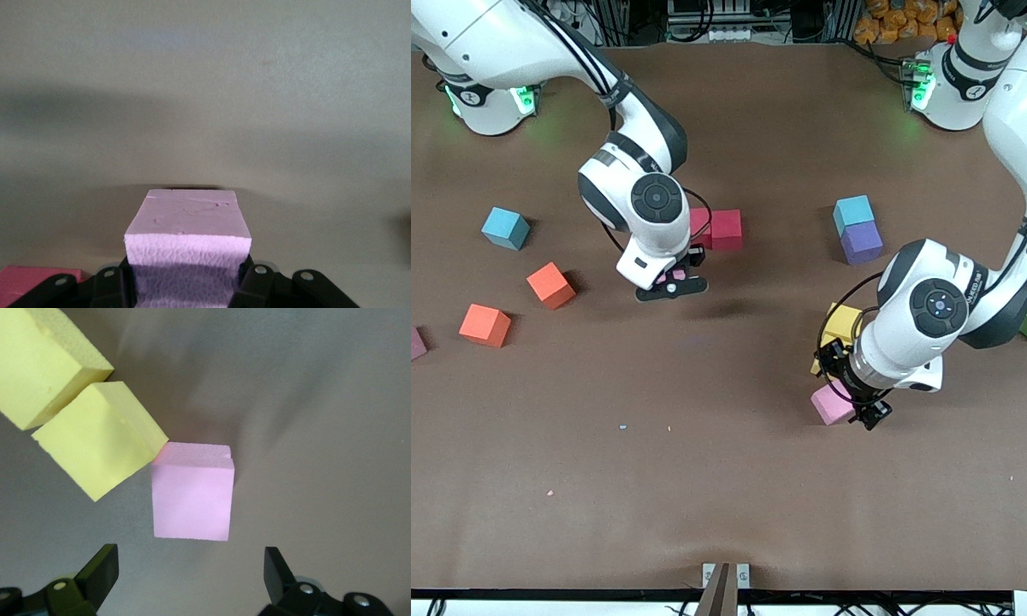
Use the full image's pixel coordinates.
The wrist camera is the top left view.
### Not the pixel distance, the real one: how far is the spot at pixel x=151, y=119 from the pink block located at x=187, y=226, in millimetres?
approx. 87 millimetres

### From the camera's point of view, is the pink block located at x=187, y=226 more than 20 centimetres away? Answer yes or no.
no

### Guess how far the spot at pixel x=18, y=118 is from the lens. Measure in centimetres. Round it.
approx. 17 centimetres

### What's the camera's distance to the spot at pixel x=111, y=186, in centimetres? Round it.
approx. 19 centimetres

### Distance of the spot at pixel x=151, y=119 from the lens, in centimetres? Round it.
approx. 18 centimetres

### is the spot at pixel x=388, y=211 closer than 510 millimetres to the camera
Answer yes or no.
yes

